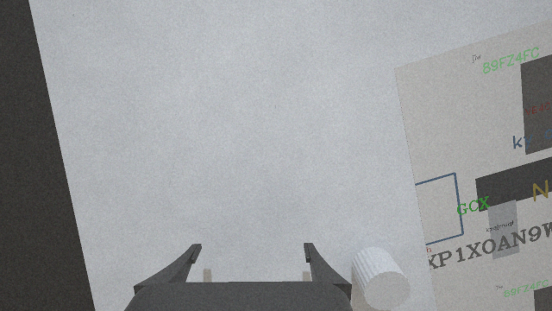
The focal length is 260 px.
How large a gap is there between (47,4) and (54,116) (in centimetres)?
6.8

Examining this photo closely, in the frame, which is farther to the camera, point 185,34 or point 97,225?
point 97,225

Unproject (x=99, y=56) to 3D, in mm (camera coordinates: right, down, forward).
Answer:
(-113, -63, 163)

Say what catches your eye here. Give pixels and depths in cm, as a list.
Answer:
- cap [379, 278]: 17.7 cm

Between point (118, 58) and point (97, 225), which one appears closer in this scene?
point (118, 58)

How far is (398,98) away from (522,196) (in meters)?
0.128

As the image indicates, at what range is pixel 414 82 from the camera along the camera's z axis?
0.566 ft

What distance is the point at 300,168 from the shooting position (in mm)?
186

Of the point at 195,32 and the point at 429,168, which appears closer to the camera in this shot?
the point at 195,32

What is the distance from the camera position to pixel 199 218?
7.61 inches

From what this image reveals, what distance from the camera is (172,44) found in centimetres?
16.3

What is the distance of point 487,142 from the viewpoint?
7.26 inches

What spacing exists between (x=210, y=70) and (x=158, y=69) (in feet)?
0.110

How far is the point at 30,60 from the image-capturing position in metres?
0.876

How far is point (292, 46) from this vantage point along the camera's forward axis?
0.541ft

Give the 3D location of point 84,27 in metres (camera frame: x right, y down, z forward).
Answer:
(-0.119, -0.080, 0.159)

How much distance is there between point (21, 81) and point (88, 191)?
3.503ft

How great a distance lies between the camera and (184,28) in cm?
16.1
